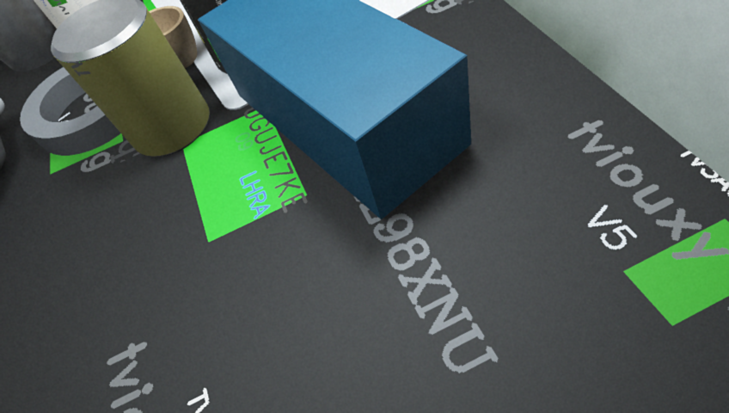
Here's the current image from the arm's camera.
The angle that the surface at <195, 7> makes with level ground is 90°.
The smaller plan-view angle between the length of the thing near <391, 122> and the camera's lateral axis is 50°.
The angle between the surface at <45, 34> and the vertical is 7°.
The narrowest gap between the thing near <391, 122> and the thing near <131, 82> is 3 cm.
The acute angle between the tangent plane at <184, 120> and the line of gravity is 0°.
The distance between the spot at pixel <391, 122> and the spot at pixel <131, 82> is 21 cm.
